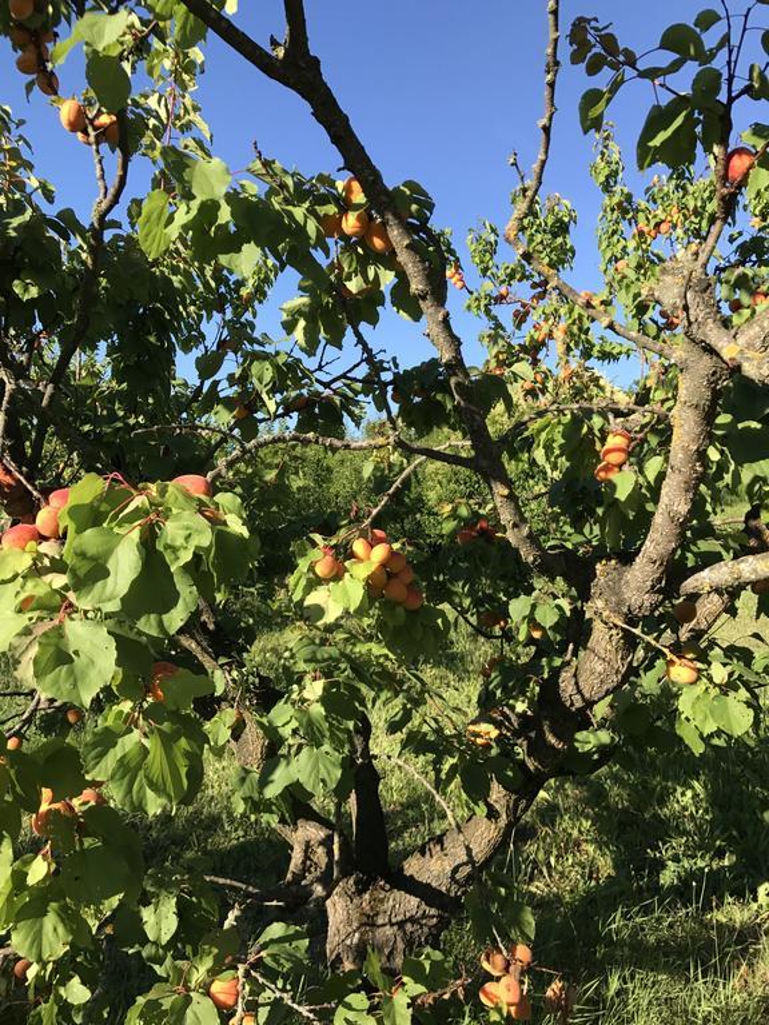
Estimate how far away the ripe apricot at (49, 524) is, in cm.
101.1
